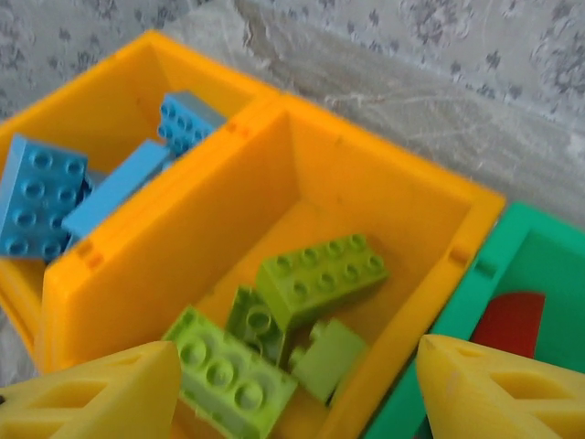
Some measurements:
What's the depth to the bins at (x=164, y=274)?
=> roughly 6.9 inches
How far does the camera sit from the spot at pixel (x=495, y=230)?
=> roughly 5.3 inches
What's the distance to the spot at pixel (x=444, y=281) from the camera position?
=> roughly 5.0 inches
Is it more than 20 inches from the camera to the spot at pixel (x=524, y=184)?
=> no
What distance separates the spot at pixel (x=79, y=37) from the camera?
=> roughly 15.9 inches
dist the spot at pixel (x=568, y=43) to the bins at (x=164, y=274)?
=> roughly 11.7 inches
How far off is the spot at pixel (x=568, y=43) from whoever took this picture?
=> roughly 9.5 inches
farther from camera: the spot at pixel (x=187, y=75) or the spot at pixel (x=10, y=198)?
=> the spot at pixel (x=187, y=75)
